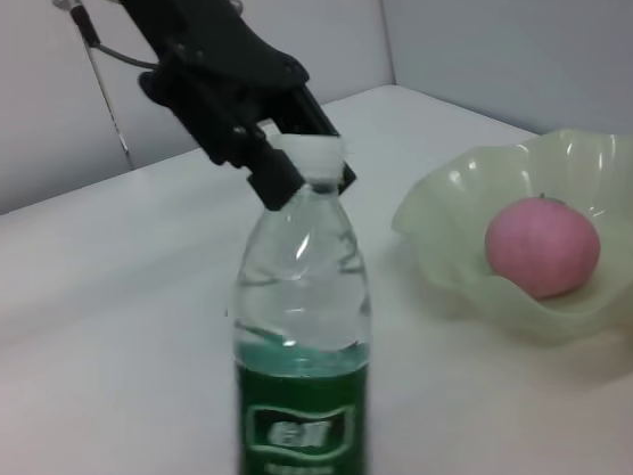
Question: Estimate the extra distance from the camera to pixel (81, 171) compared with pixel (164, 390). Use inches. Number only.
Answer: 15.8

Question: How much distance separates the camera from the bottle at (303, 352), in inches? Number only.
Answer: 11.1

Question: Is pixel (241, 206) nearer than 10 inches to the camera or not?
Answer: No.

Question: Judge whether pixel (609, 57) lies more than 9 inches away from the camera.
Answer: Yes.

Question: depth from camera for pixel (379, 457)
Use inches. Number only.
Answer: 14.1

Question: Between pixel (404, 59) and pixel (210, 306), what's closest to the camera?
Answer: pixel (210, 306)

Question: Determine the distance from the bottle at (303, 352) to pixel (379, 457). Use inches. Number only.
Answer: 4.2

